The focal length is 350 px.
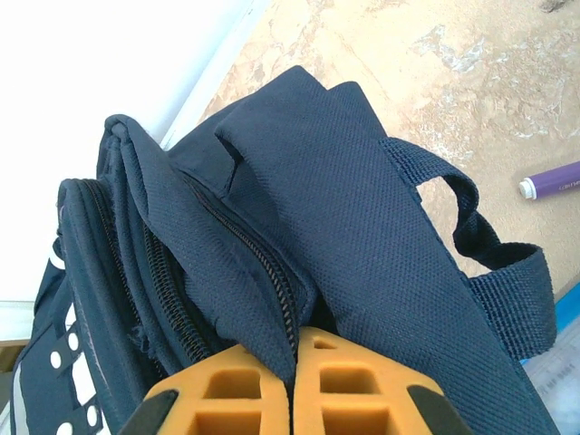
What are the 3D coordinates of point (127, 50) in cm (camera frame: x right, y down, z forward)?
(-18.2, -18.9, 40.1)

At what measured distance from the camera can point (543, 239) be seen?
0.744ft

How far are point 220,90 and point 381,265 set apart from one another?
0.361 m

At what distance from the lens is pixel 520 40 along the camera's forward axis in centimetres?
26.2

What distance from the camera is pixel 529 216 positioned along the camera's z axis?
233 mm

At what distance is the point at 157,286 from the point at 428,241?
0.076 metres

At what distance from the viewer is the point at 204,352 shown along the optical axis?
0.314 ft

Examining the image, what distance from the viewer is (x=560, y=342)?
0.208 meters

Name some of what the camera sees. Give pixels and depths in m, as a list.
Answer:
- student bag (362, 208): 0.093 m

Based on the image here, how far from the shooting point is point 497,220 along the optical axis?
0.242m

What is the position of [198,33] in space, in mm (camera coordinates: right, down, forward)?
(-114, -236, 454)

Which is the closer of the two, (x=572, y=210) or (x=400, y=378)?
(x=400, y=378)

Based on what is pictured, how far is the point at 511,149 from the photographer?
9.76 inches

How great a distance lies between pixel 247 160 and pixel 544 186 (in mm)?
215

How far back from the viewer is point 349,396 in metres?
0.061

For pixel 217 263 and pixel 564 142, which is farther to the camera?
pixel 564 142

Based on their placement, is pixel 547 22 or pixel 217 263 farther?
pixel 547 22

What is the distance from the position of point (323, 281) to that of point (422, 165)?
0.140 ft
